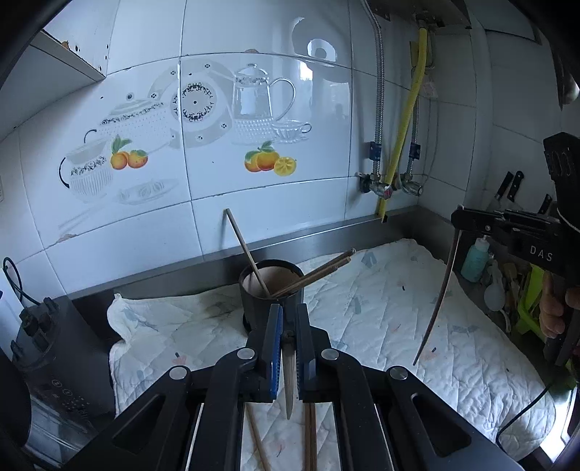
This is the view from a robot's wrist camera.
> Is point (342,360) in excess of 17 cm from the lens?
No.
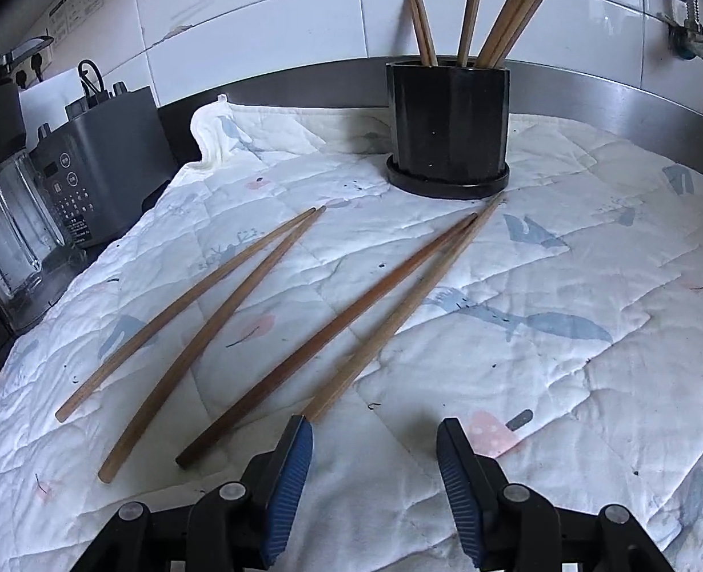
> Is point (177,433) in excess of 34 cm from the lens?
No.
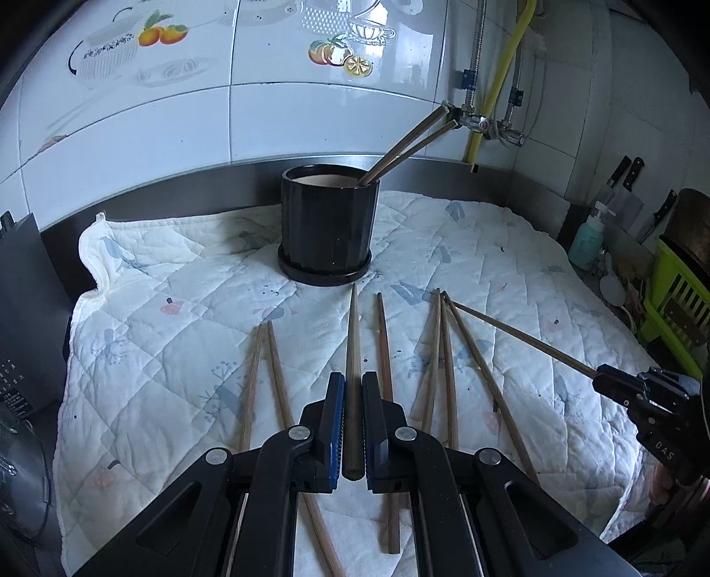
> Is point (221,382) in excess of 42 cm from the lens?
No.
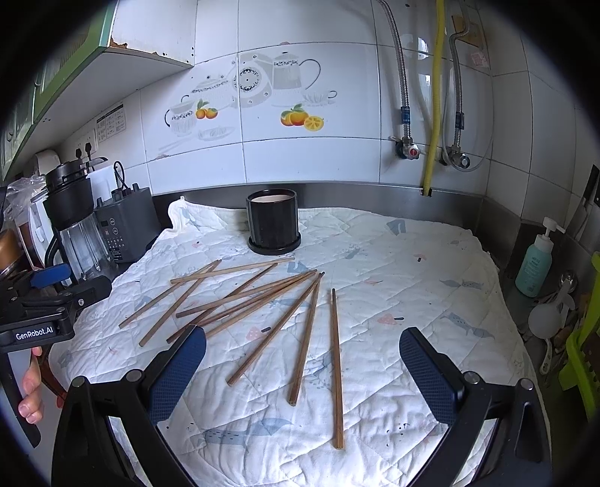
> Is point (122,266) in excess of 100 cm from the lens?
No.
